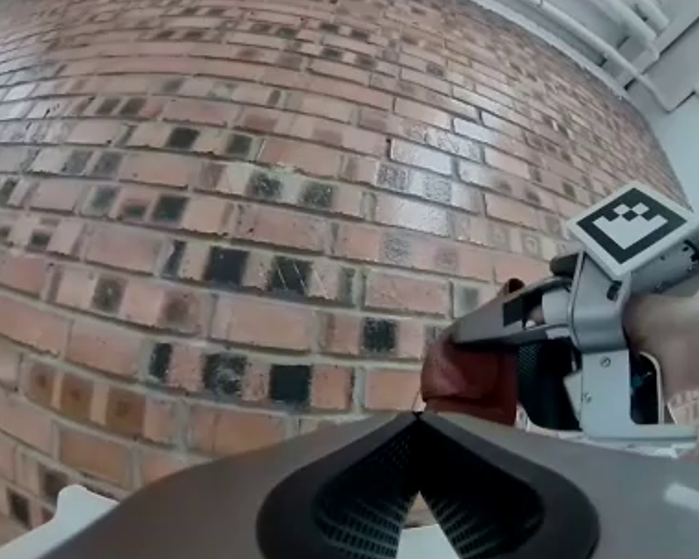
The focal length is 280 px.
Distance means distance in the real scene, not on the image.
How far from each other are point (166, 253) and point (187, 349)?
12.1 centimetres

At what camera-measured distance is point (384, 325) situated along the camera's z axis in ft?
1.12

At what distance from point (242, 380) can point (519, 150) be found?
649mm

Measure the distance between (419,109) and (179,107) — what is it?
424 millimetres

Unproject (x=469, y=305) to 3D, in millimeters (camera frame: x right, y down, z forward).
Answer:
(168, 37, 366)

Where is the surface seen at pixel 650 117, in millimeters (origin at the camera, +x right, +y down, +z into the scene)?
(1681, -998, 892)

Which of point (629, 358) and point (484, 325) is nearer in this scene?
point (629, 358)

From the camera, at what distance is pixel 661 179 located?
0.68 m

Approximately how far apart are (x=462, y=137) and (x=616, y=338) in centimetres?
49.0

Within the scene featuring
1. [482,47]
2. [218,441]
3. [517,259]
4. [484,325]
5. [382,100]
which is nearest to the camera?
[484,325]

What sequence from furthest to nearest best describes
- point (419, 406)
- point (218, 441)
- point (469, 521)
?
point (419, 406)
point (218, 441)
point (469, 521)

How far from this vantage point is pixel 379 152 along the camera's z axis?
42.6cm

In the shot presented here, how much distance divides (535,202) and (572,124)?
454 mm

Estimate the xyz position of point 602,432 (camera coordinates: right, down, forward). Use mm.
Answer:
(128, 83, 96)

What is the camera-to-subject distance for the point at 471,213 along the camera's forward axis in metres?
0.42

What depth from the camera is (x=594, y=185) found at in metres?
0.52

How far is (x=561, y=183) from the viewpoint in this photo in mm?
491

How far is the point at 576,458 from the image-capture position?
0.175 ft

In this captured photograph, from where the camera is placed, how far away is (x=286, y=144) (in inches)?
15.97

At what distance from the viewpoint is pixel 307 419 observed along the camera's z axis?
0.968 ft

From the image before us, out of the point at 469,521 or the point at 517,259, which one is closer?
the point at 469,521

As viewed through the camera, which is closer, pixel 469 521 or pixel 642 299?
pixel 469 521

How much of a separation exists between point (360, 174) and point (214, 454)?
0.41m
